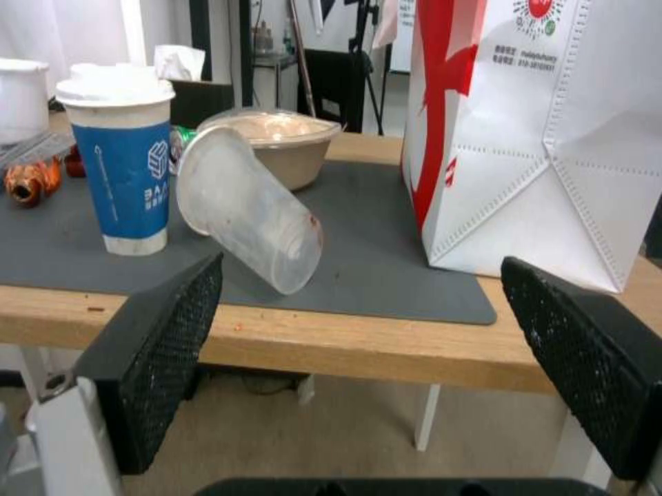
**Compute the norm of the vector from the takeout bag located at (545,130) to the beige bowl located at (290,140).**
275 millimetres

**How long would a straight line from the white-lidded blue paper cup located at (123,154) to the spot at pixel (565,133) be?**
391 millimetres

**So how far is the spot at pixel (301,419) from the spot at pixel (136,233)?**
1000 millimetres

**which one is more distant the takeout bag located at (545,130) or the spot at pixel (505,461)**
The spot at pixel (505,461)

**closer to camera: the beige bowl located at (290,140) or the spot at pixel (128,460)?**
The spot at pixel (128,460)

